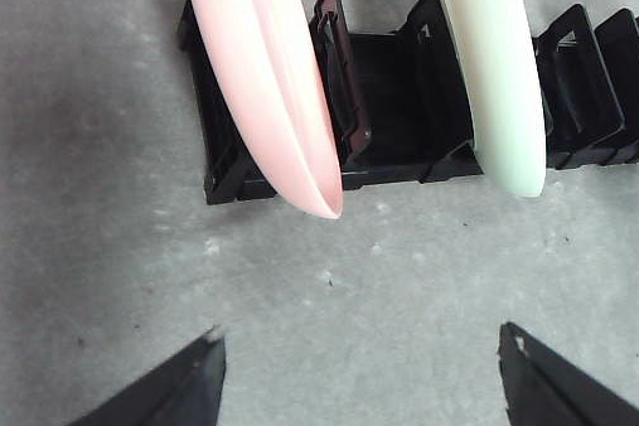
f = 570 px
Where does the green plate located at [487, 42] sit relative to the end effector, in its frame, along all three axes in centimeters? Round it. right by 6 cm; up by 5 cm; forward by 19 cm
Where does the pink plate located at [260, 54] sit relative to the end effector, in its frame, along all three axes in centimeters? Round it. left by 4 cm; up by 5 cm; forward by 12 cm
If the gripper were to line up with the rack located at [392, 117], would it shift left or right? right
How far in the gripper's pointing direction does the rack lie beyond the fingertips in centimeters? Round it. around 31 cm
